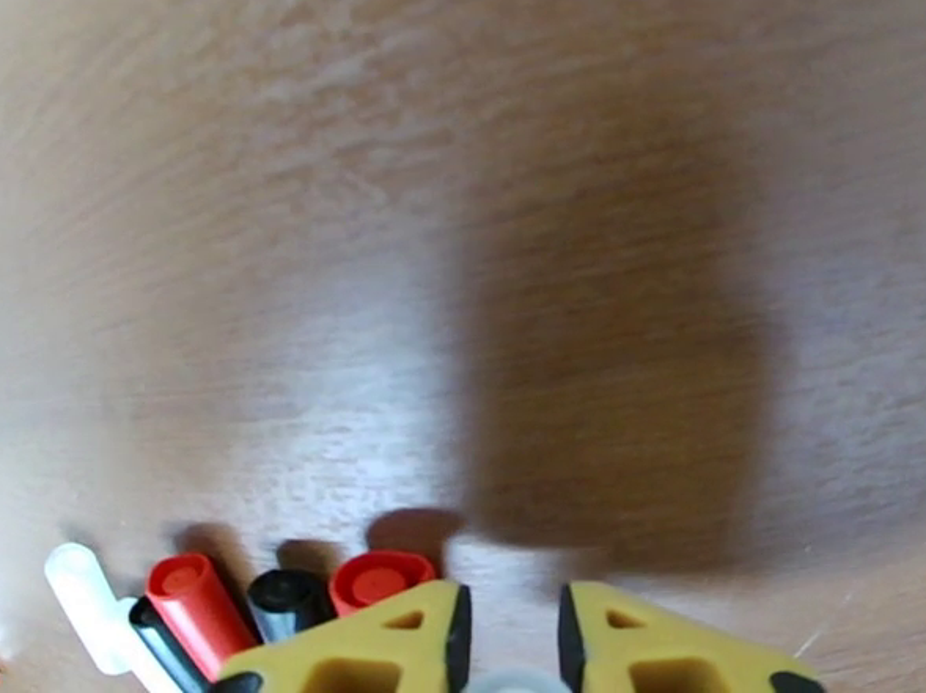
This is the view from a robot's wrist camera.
Relative to the gripper, how far over to the left or right is the red cap at <186, 591>?
7.0 cm left.
Estimate the sideways and vertical offset of the pen cap at <73, 571> from the gripper's line of sight.
11.5 cm left; 3.7 cm down.
How far ahead of the fingertips is the pen cap at <73, 571>, measured along the gripper's pointing direction?
1.3 cm.
What is the projected distance from the fingertips to the red cap at <186, 591> along the approach direction?
0.6 cm.
